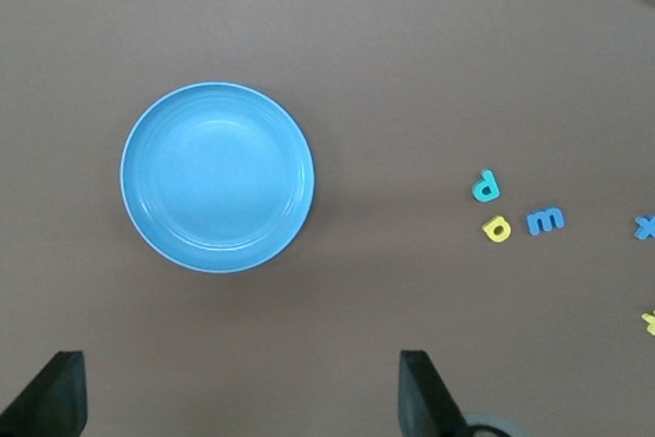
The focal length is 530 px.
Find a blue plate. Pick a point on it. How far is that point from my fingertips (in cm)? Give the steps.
Where the fingertips would meet: at (244, 362), depth: about 16.4 cm
Blue plate: at (216, 162), depth: about 55.9 cm
Forward = object depth - fingertip depth = 55.9 - 16.4 = 39.5 cm
Right of the fingertips: about -5.4 cm
Down from the fingertips: about -6.1 cm
Distance = sqrt(forward^2 + right^2 + down^2) = sqrt(39.5^2 + (-5.4)^2 + (-6.1)^2) = 40.3 cm
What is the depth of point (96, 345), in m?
0.596
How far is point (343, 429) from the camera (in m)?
0.606
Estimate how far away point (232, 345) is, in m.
0.594
